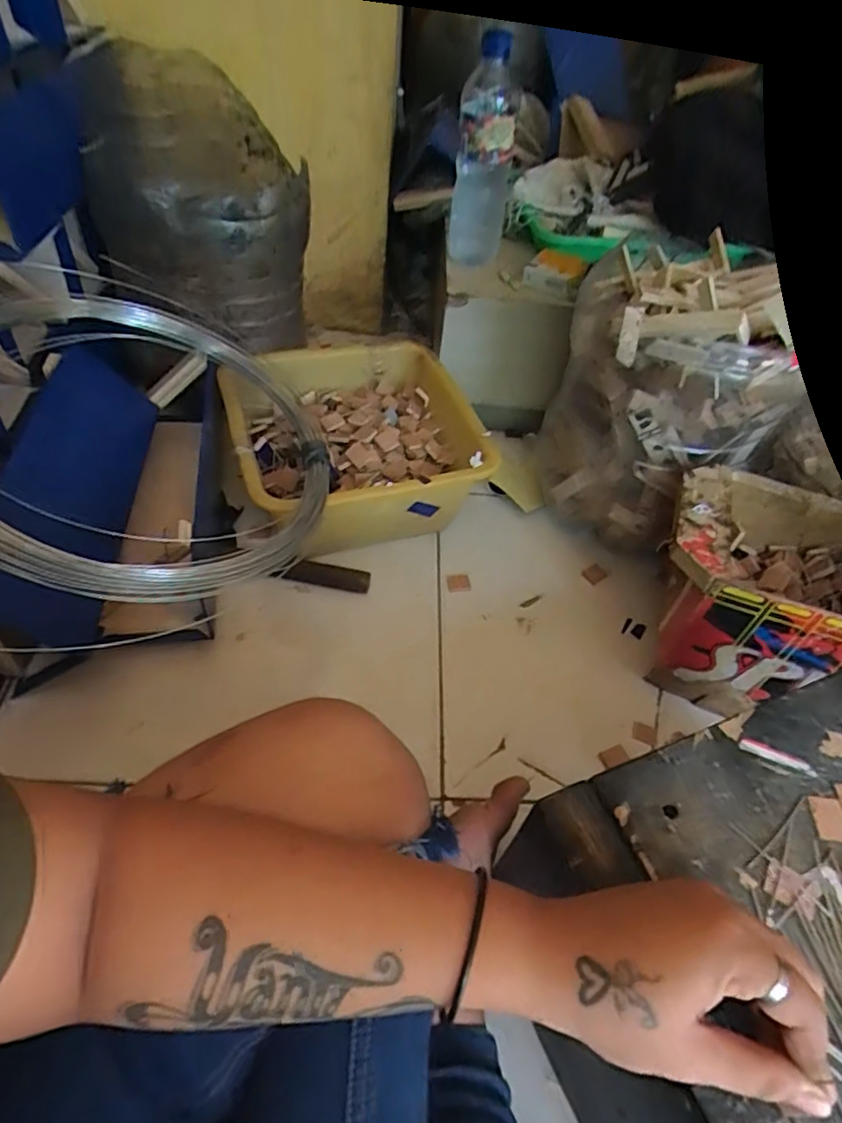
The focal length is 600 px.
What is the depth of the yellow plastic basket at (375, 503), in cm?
71.5
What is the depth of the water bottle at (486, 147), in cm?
73.0
